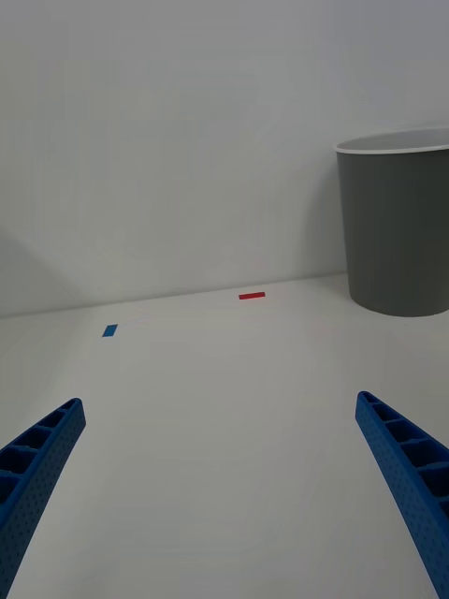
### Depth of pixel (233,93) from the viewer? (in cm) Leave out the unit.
53.1

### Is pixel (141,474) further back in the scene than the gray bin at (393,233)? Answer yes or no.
No.

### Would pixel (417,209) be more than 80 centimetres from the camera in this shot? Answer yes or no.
No.

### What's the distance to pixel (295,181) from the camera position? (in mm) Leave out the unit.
593

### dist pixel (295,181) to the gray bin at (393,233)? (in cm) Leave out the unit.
20.5

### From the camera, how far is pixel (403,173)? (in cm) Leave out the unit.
40.4

